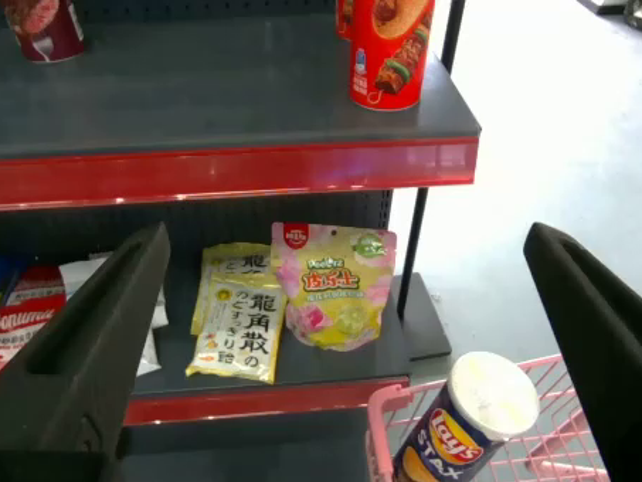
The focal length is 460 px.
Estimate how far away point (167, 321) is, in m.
0.76
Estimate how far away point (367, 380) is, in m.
0.69
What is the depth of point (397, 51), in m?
0.36
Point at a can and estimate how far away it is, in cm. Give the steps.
Position in the image: (482, 411)
Endpoints: (426, 411), (492, 454)
Size in the image = sqrt((492 - 426)^2 + (454 - 411)^2) = 79 px
Real size ≈ 6.2 cm
Depth = focal length * real size / size in the image = 460 * 6.2 / 79 = 36.1 cm
